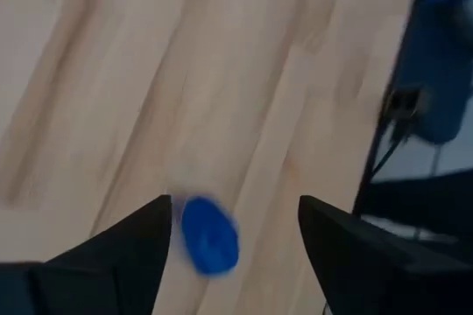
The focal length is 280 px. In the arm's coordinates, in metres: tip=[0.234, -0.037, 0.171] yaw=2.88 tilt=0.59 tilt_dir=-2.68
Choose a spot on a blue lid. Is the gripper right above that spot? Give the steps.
Blue lid: pixel (210, 235)
Where the gripper would land: (137, 185)
Error right in the picture ≈ 0.035 m
Error up in the picture ≈ -0.033 m
Picture right, in the arm's axes = (cos(yaw), sin(yaw)) = (cos(2.88), sin(2.88)) = (-0.966, 0.259)
Picture up, in the arm's axes = (-sin(yaw), cos(yaw)) = (-0.259, -0.966)
Move = error right × picture right + error up × picture up = 0.035 × (-0.966, 0.259) + (-0.033) × (-0.259, -0.966) = (-0.025, 0.041) m
Goal = tip + move = (0.234, -0.037) + (-0.025, 0.041) = (0.209, 0.004) m
Distance to move = √((-0.025)² + 0.041²) = 0.048 m
Lined up (within 0.02 m)? 0.048 ≥ 0.02, so no
